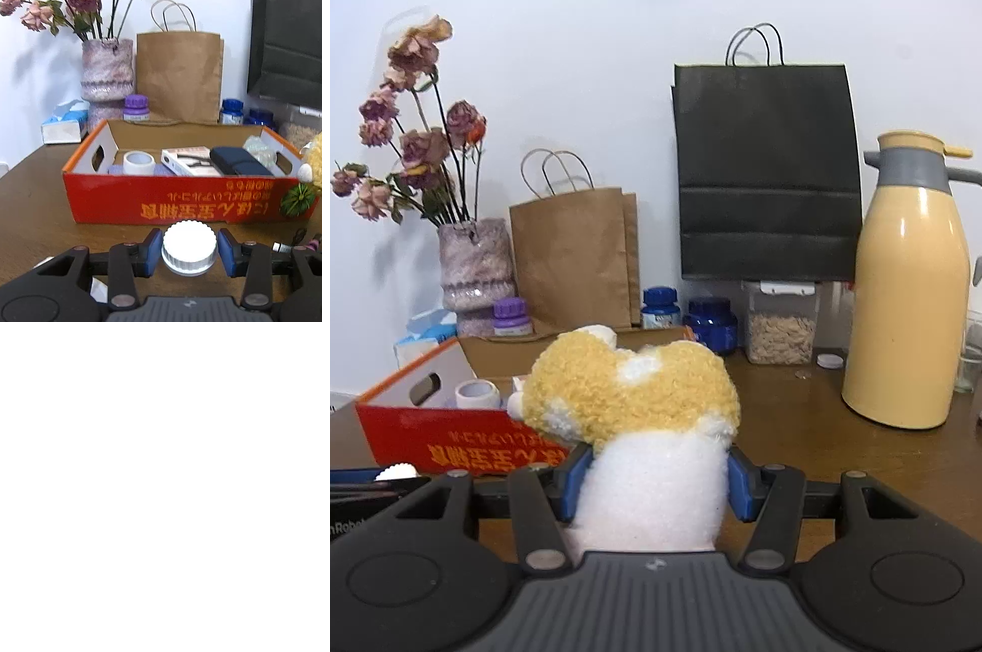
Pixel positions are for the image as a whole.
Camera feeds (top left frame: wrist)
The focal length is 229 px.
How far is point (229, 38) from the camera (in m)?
0.51
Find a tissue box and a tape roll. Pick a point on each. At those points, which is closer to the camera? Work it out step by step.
Tissue box: pixel (65, 122), depth ≈ 45.9 cm
Tape roll: pixel (139, 162), depth ≈ 36.9 cm
Compare the depths: 36.9 < 45.9
Closer to the camera: tape roll
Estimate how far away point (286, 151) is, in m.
0.37
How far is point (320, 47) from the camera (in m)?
0.41
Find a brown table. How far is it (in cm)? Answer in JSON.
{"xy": [24, 200], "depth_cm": 28.0}
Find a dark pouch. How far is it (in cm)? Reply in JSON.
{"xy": [238, 160], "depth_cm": 32.8}
